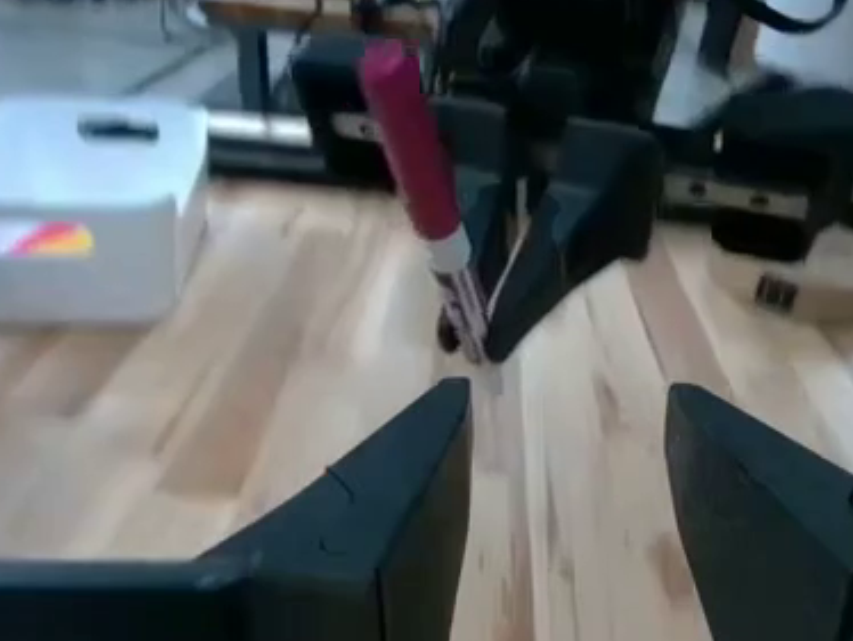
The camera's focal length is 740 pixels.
Tool tip moves 5 in along its heading. Still short of the marker @ (416, 156) afterwards? Return a boolean.
Answer:
false
Operator question: is the marker @ (416, 156) on the right of the gripper? Return a boolean.
Answer:
false
What vertical jog, in the gripper frame, puts the fingertips in line with the marker @ (416, 156) in inches? Roughly is fine.
Answer:
up 1 in
